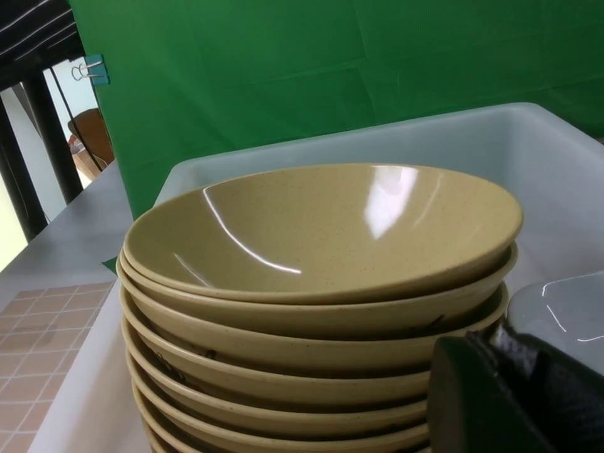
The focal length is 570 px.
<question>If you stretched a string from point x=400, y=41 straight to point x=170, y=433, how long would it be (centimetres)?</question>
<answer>50.7 centimetres.</answer>
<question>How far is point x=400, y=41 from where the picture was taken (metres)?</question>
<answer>0.636 metres.</answer>
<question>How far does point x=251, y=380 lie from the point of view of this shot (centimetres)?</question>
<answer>23.5 centimetres.</answer>
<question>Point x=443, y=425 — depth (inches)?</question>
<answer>4.3 inches.</answer>
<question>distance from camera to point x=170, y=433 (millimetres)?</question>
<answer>266 millimetres.</answer>
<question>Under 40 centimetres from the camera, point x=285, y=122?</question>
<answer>No.</answer>
